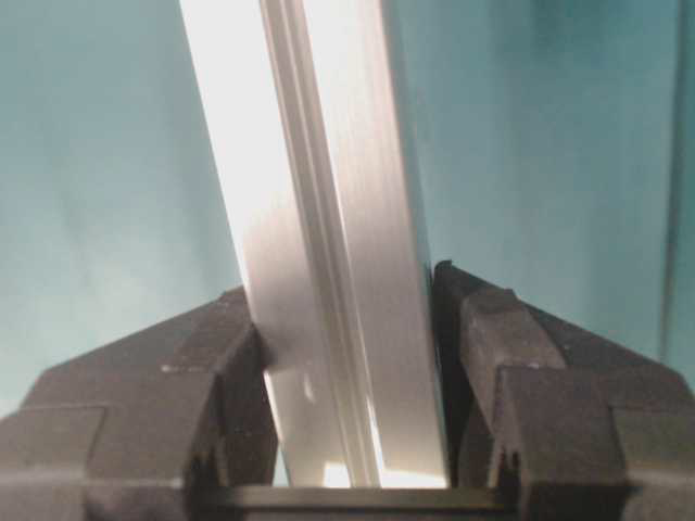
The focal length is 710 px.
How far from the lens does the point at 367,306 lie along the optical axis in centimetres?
11.6

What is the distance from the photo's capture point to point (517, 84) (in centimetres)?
34.5

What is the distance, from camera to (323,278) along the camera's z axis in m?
0.116

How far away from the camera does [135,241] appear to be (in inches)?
14.92

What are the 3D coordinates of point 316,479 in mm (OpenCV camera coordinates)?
(-5, 38, 128)

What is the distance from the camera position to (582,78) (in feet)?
1.123

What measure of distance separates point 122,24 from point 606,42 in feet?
0.760

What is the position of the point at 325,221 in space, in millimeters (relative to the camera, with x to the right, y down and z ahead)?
(-3, -8, 114)

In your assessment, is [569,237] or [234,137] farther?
[569,237]

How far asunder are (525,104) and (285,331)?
267 mm

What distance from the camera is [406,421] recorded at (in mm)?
122

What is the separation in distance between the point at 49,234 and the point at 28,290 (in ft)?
0.122

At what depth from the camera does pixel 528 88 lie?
346 millimetres

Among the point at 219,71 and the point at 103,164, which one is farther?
the point at 103,164

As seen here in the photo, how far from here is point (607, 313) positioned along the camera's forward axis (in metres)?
0.385

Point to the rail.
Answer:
[327, 217]

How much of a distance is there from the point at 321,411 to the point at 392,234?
0.112 ft
